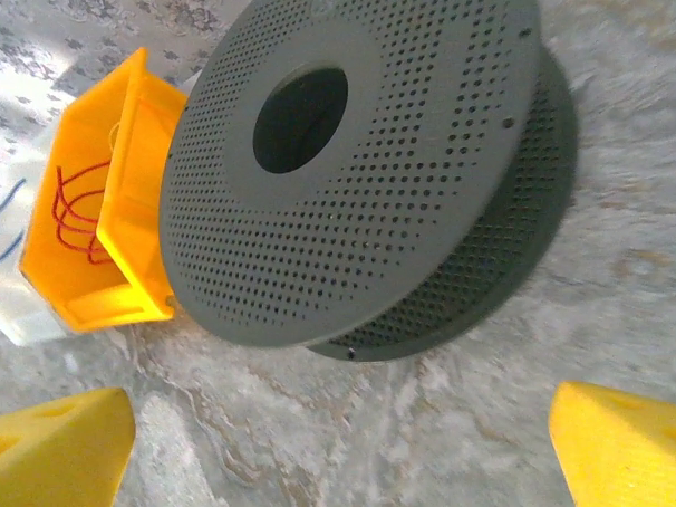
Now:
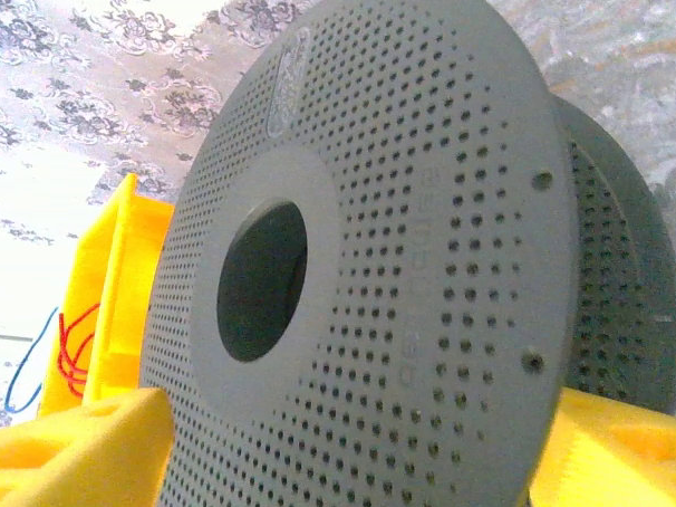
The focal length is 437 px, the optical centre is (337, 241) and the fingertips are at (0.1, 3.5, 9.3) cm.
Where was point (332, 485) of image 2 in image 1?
[368, 217]
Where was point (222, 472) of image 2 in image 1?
[266, 241]
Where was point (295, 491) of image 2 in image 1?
[335, 231]
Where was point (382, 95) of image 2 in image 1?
out of view
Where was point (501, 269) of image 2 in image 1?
[495, 80]
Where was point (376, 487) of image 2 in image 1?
[402, 208]
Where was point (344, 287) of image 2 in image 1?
[382, 106]
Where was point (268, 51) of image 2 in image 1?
out of view
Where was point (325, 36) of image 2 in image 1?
out of view
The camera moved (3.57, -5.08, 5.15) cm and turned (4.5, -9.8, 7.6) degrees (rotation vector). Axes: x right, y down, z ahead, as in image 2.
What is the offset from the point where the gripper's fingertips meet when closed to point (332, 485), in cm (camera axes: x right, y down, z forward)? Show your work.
In image 1: (368, 217)
Lens distortion: small
Corrected for the turn = (368, 217) rotated by (-4.5, 9.8, -7.6) degrees = (443, 242)
Shift in y = 242 - 485 = -243 px
Pixels from centre = 242 - 241 = 1 px
Depth = (focal length * move down - pixels from centre * move ahead) / shift = (437 * (-5.08) - 1 * 5.15) / (-243) = (-2219.96 - 5.15) / (-243) = -2225.11 / (-243) = 9.2 cm
Right of the camera = (x - centre x) * depth / focal length = (332 - 337) * 9.2 / 437 = -0.1 cm
Down from the camera = (y - centre y) * depth / focal length = (485 - 241) * 9.2 / 437 = 5.1 cm
Offset = (right, down, depth) - fingertips = (-0.1, 5.1, 9.2) - (0.1, 3.5, 9.3) = (-0.2, 1.6, -0.1) cm
Is that point where the fingertips would close? maybe
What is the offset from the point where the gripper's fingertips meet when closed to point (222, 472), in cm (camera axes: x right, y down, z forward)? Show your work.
In image 1: (266, 241)
Lens distortion: small
Corrected for the turn = (266, 241) rotated by (-4.5, 9.8, -7.6) degrees = (344, 280)
Shift in y = 280 - 472 = -192 px
Pixels from centre = 280 - 241 = 39 px
Depth = (focal length * move down - pixels from centre * move ahead) / shift = (437 * (-5.08) - 39 * 5.15) / (-192) = (-2219.96 - 200.85) / (-192) = -2420.81 / (-192) = 12.6 cm
Right of the camera = (x - centre x) * depth / focal length = (222 - 337) * 12.6 / 437 = -3.3 cm
Down from the camera = (y - centre y) * depth / focal length = (472 - 241) * 12.6 / 437 = 6.7 cm
Offset = (right, down, depth) - fingertips = (-3.3, 6.7, 12.6) - (0.1, 3.5, 9.3) = (-3.4, 3.2, 3.3) cm
Is that point where the fingertips would close? no
